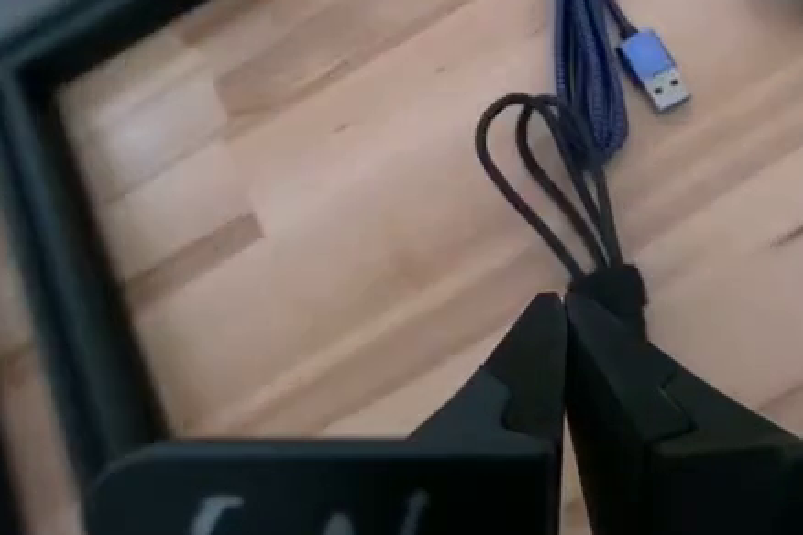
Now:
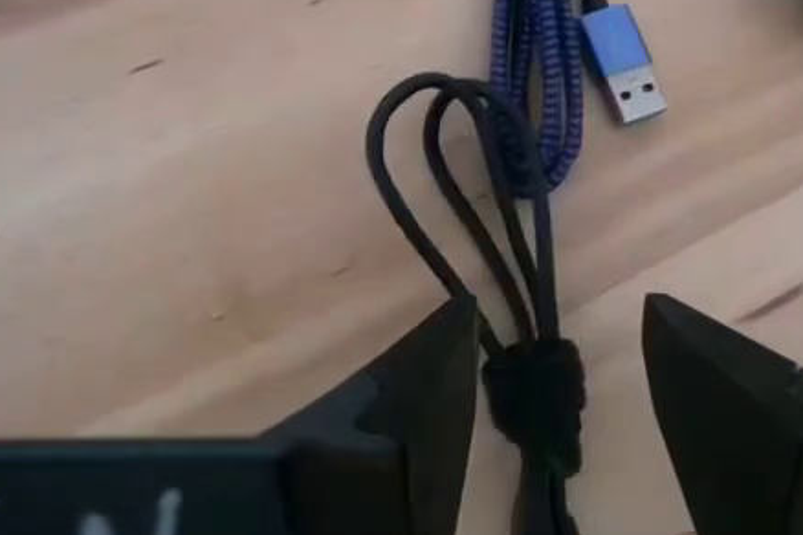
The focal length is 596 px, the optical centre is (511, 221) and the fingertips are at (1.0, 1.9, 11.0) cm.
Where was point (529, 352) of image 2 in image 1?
[603, 272]
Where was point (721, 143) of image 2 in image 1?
[742, 113]
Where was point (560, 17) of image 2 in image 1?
[598, 45]
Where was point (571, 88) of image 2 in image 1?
[611, 90]
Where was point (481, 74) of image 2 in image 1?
[551, 92]
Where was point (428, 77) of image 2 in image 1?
[512, 97]
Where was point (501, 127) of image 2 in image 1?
[565, 123]
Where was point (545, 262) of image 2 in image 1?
[609, 209]
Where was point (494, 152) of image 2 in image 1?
[562, 142]
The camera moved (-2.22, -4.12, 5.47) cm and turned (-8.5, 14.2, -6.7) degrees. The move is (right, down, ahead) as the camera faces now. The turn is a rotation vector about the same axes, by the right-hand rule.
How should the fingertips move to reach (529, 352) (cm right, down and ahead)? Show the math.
Match in image 1: (603, 272)
Lens distortion: small
With the camera's turn undone = (603, 272) rotated by (8.5, -14.2, 6.7) degrees = (453, 185)
Disparity in y = 185 − 352 = -167 px
Pixels from centre = 185 − 221 = -36 px
Depth = (focal length × move down − pixels from centre × move ahead) / disparity = (596 × (-4.12) − (-36) × 5.47) / (-167) = (-2455.52 − (-196.92)) / (-167) = -2258.6 / (-167) = 13.5 cm
Right of the camera = (x − centre x) × depth / focal length = (529 − 511) × 13.5 / 596 = 0.4 cm
Down from the camera = (y − centre y) × depth / focal length = (352 − 221) × 13.5 / 596 = 3.0 cm
From the fingertips = (right, down, depth) − fingertips = (0.4, 3.0, 13.5) − (1.0, 1.9, 11.0) = (-0.6, 1.1, 2.5) cm
Between the fingers? no
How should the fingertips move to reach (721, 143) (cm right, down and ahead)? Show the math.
Match in image 1: (742, 113)
Lens distortion: small
With the camera's turn undone = (742, 113) rotated by (8.5, -14.2, 6.7) degrees = (605, 47)
Disparity in x = 605 − 721 = -116 px
Pixels from centre = 605 − 511 = 94 px
Depth = (focal length × move right − pixels from centre × move ahead) / disparity = (596 × (-2.22) − 94 × 5.47) / (-116) = (-1323.12 − 514.18) / (-116) = -1837.3 / (-116) = 15.8 cm
Right of the camera = (x − centre x) × depth / focal length = (721 − 511) × 15.8 / 596 = 5.6 cm
Down from the camera = (y − centre y) × depth / focal length = (143 − 221) × 15.8 / 596 = -2.1 cm
From the fingertips = (right, down, depth) − fingertips = (5.6, -2.1, 15.8) − (1.0, 1.9, 11.0) = (4.6, -4.0, 4.8) cm
Between the fingers? no
